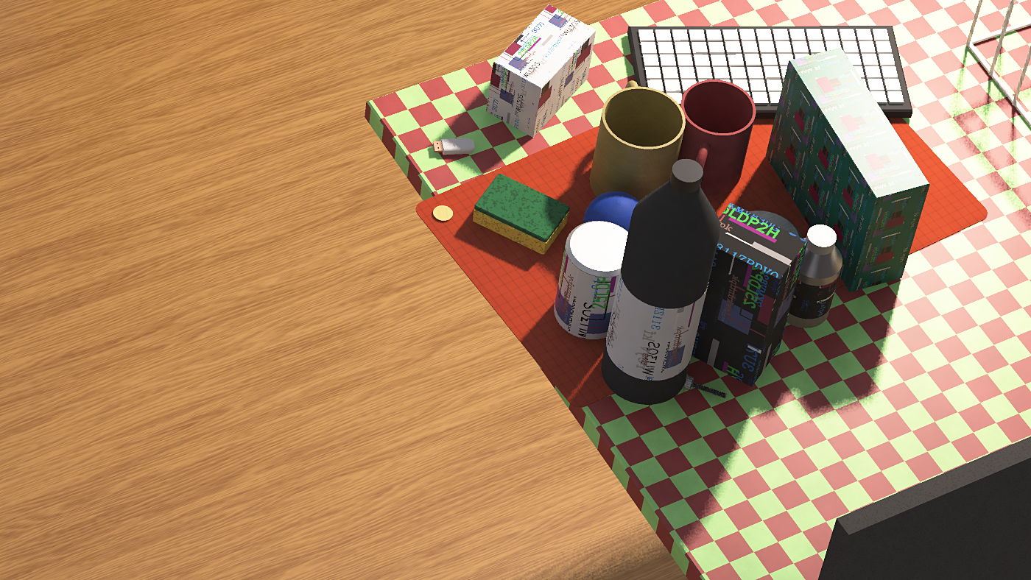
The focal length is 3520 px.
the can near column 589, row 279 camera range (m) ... 3.55
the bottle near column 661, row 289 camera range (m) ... 3.44
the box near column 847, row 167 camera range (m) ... 3.63
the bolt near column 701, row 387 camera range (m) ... 3.59
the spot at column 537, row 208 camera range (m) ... 3.70
